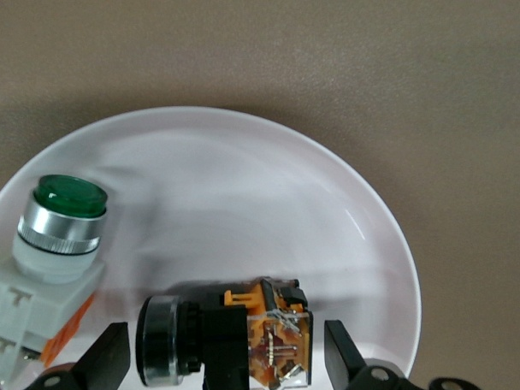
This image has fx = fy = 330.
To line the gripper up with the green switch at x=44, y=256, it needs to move six centimetres to the left.
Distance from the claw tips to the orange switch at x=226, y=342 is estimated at four centimetres.
